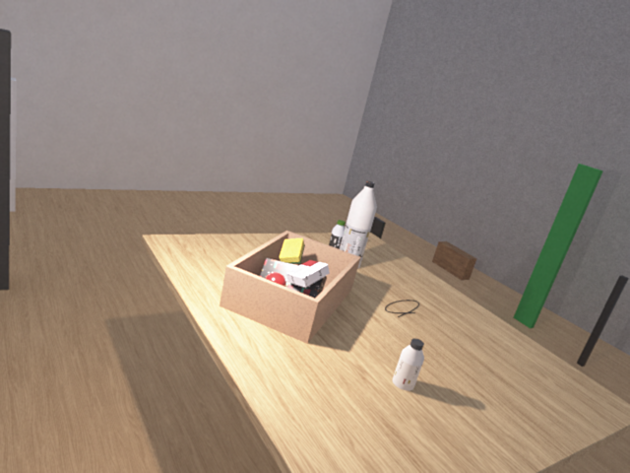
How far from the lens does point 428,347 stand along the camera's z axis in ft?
4.399

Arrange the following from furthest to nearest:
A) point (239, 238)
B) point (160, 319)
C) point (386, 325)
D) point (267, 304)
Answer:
point (160, 319), point (239, 238), point (386, 325), point (267, 304)

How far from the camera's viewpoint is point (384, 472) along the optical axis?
88.7cm

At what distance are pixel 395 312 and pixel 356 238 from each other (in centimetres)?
31.7

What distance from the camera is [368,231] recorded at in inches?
66.46

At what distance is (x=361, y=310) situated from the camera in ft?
4.758

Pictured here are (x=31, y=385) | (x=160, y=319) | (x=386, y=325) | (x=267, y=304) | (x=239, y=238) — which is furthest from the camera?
(x=160, y=319)

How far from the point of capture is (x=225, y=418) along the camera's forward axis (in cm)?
212.0

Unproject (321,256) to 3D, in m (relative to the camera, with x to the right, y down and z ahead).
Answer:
(0.021, 0.065, 1.556)

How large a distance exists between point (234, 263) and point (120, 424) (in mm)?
1127

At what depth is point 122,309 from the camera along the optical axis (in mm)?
2701

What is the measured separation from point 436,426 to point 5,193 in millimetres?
2364

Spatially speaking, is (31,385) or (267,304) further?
(31,385)

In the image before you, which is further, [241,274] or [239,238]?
[239,238]

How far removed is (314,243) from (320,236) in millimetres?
406

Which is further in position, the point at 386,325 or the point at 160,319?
the point at 160,319

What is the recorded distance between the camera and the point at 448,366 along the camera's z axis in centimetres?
127.4

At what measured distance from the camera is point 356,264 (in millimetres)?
1499

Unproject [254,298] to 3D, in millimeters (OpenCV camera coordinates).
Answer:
(-155, 158, 1243)

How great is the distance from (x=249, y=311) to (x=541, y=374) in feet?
2.697

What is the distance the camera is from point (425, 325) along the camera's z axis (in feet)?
4.775

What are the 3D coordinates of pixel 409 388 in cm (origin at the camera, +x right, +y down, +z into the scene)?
(22.2, 35.5, 113.4)

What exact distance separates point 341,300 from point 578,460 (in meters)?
1.790
